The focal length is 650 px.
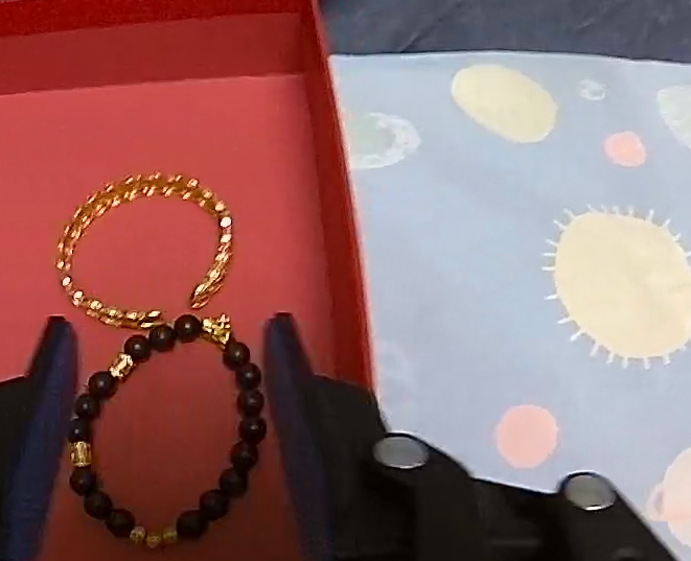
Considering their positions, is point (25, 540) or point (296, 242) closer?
point (25, 540)

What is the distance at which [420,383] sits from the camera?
0.196 meters

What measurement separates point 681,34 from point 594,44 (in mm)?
133

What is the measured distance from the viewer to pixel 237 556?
0.162 m

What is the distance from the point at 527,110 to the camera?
0.261m

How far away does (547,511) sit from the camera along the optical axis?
8.4 centimetres

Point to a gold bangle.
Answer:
(145, 253)

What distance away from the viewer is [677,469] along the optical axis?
7.32 inches

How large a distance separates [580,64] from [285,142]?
15.0cm

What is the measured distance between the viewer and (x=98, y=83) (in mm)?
238

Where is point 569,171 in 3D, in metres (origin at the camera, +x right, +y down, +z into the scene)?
(0.091, -0.039, 0.245)

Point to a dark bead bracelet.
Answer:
(166, 441)

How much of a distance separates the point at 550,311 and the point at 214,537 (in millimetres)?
127

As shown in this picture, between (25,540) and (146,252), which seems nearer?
(25,540)

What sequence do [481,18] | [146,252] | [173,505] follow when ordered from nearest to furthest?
1. [173,505]
2. [146,252]
3. [481,18]

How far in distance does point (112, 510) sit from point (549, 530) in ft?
0.402

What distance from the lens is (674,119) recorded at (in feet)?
0.866

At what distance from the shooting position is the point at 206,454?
175 millimetres

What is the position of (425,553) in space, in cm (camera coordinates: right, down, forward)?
(1.1, 3.1, 6.9)
